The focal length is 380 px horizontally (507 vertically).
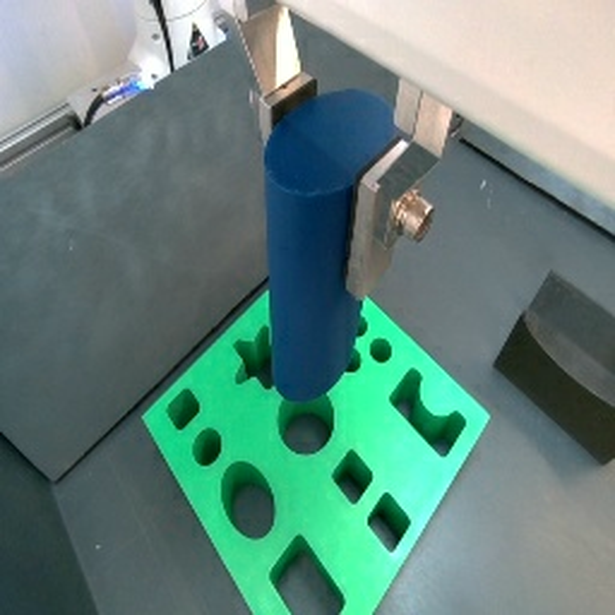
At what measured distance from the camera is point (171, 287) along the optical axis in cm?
41.9

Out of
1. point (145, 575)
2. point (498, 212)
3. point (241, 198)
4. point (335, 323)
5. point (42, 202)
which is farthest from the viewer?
point (498, 212)

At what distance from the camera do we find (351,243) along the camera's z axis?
4.92 inches

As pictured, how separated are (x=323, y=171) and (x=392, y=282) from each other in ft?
1.251

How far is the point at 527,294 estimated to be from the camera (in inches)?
18.05

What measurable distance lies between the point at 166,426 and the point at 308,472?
138mm

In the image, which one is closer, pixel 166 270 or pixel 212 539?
pixel 212 539

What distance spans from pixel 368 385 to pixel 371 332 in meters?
0.046

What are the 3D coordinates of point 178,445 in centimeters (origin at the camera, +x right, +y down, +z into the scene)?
(-11.1, 9.3, 34.5)

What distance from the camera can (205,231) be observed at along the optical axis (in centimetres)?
43.6

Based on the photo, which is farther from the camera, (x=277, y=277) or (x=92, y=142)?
(x=92, y=142)

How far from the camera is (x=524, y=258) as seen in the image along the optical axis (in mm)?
485

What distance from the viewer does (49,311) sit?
1.121ft

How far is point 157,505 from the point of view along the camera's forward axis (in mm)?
371

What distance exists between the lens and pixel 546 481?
1.181 ft

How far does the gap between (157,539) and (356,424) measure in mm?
207

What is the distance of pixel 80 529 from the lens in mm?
364

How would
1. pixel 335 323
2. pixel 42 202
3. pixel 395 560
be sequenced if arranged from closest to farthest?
pixel 335 323 → pixel 395 560 → pixel 42 202

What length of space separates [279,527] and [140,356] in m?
0.209

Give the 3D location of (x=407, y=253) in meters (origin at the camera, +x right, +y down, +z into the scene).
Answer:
(0.142, -0.057, 0.500)

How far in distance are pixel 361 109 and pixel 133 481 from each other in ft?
1.199

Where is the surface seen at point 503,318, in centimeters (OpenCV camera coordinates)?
(24.2, 0.7, 44.6)

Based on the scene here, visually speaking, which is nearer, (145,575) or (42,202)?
(42,202)
